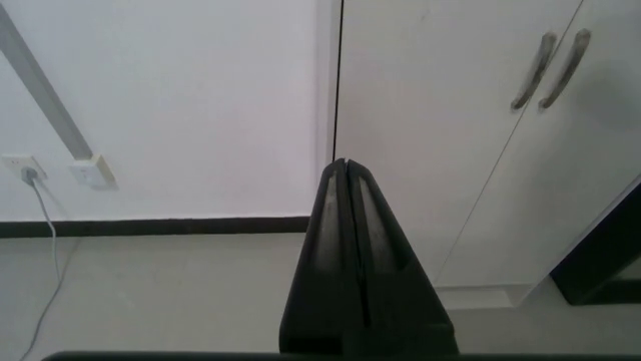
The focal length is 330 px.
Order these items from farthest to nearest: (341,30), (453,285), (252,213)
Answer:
(252,213), (453,285), (341,30)

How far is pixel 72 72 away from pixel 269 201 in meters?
0.478

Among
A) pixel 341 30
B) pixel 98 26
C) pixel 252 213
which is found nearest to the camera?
pixel 341 30

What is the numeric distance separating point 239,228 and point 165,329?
0.294 meters

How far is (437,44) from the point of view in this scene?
1.073 ft

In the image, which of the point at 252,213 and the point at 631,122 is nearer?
the point at 631,122

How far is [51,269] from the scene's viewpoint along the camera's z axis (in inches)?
32.68

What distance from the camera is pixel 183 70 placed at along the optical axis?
0.596 m

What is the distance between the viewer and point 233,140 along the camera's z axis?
70.6 cm

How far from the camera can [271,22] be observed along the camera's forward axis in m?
0.547

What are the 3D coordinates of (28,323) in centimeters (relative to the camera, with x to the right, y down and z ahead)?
(-66.6, 31.3, 74.6)

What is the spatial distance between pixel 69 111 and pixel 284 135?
42.7cm

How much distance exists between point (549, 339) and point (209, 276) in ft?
2.729

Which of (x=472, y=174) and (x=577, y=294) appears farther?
(x=577, y=294)

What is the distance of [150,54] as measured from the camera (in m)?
0.574

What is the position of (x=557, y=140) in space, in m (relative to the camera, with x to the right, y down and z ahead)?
(0.321, -0.062, 0.432)

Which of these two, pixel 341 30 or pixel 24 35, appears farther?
pixel 24 35

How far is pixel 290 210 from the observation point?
869mm

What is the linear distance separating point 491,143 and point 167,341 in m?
0.755

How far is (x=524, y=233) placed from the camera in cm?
57.4

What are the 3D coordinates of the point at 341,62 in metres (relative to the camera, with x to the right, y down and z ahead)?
(0.023, -0.126, 0.330)

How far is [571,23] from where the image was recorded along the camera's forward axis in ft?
1.059

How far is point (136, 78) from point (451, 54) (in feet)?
1.799
